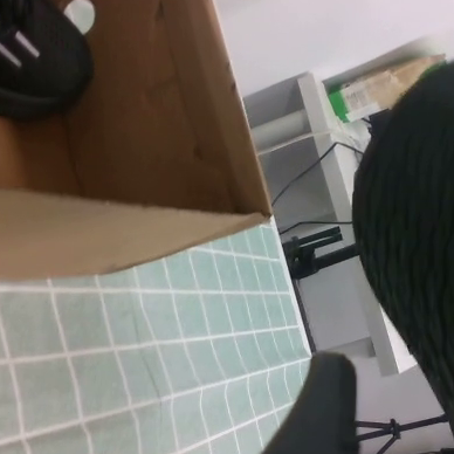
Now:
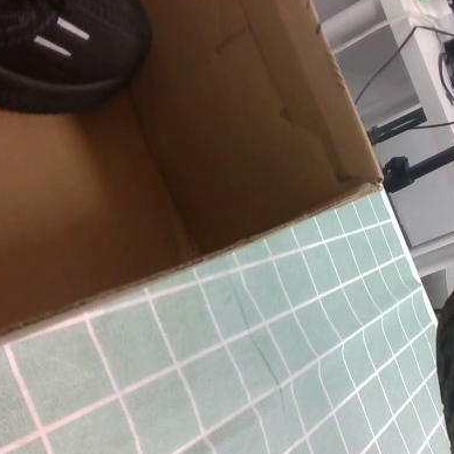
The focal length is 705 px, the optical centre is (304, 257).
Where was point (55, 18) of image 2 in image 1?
[15, 30]
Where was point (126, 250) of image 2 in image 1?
hidden
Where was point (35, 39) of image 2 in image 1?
out of view
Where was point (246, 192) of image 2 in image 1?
hidden
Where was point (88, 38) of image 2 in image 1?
[38, 56]
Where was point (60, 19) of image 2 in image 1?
[18, 33]
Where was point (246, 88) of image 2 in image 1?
[167, 126]
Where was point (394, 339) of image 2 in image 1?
[277, 395]
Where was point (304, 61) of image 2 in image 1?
[219, 109]
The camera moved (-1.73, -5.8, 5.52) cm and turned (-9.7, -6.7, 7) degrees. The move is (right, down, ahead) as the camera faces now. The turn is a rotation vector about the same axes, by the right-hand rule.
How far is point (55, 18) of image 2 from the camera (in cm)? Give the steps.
Match in image 1: (15, 30)
Lens distortion: small
Without the rotation = (15, 30) rotated by (9.7, 6.7, -7) degrees = (59, -63)
Disparity in y = -63 - 18 = -81 px
Pixels from centre = -63 - 257 = -320 px
Depth = (focal length * move down - pixels from centre * move ahead) / disparity = (705 * (-5.8) - (-320) * 5.52) / (-81) = (-4089 - (-1766.4)) / (-81) = -2322.6 / (-81) = 28.7 cm
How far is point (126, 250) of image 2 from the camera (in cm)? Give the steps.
Match in image 1: hidden, so can't triangulate
Depth ~ 36.2 cm
